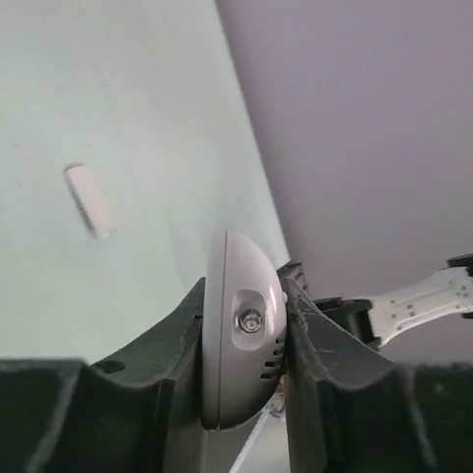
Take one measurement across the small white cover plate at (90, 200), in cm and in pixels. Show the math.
Physical size ≈ 6.5 cm
Opposite edges: (73, 163), (107, 236)
Size in pixels = √((107 - 73)² + (236 - 163)²) = 81 px
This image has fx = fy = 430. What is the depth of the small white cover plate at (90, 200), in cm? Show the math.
Depth = focal length × physical size / size in pixels = 430 × 6.5 / 81 = 34.5 cm
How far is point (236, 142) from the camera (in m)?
0.719
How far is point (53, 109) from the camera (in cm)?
33.8
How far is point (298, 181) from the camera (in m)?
0.824
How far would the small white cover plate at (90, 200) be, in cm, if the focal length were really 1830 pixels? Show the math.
Depth = focal length × physical size / size in pixels = 1830 × 6.5 / 81 = 146.9 cm
